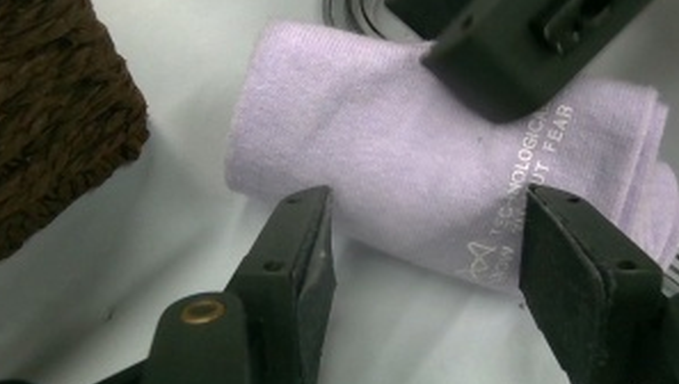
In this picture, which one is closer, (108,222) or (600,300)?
(600,300)

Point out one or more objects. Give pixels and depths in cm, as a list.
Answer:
- cloth (389, 136): 10.1 cm

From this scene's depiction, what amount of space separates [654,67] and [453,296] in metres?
0.106

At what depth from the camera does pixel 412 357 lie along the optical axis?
11.3 centimetres

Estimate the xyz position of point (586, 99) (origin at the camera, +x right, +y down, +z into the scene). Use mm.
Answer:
(50, -19, 95)

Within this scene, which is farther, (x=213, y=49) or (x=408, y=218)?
(x=213, y=49)

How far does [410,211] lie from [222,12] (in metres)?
0.091

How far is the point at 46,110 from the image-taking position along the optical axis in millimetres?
102

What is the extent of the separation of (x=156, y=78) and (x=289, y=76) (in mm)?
66

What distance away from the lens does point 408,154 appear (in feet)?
0.331

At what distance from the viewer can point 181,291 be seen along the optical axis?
11.7 centimetres

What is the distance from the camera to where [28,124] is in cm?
9.9

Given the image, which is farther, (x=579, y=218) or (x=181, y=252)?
(x=181, y=252)

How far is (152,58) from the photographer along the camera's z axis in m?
0.143

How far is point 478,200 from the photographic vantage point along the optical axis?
9.7cm

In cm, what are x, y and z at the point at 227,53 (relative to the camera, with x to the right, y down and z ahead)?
(-3.2, -4.0, 14.6)

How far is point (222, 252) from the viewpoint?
12.1 cm

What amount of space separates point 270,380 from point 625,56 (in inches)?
6.02
